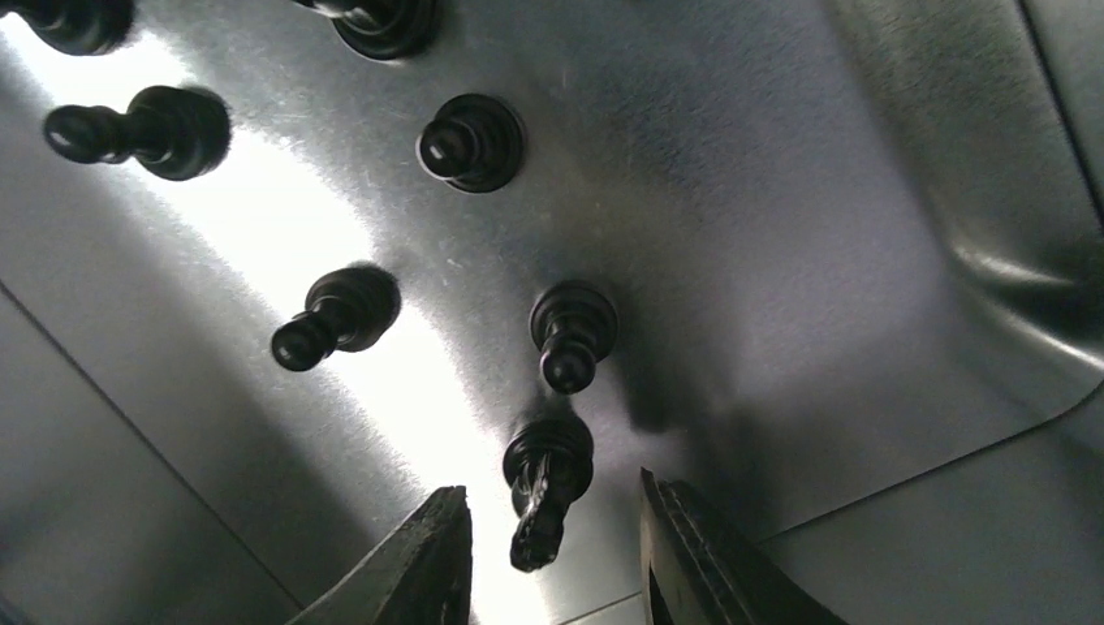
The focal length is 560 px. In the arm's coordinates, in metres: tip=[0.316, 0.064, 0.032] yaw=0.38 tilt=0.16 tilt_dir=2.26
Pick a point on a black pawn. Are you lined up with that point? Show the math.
Black pawn: pixel (171, 130)
Spot straight below the gripper: (565, 516)
Offset right in the picture ≈ -0.066 m
Offset up in the picture ≈ 0.064 m
Picture right, in the arm's axes = (cos(yaw), sin(yaw)) = (cos(0.38), sin(0.38)) = (0.929, 0.371)
Picture up, in the arm's axes = (-sin(yaw), cos(yaw)) = (-0.371, 0.929)
Move = offset right × picture right + offset up × picture up = -0.066 × (0.929, 0.371) + 0.064 × (-0.371, 0.929) = (-0.085, 0.035) m
Target = tip + move = (0.316, 0.064) + (-0.085, 0.035) = (0.231, 0.099) m
Distance to move = √((-0.085)² + 0.035²) = 0.092 m
Lined up (within 0.02 m)? 0.092 ≥ 0.02, so no
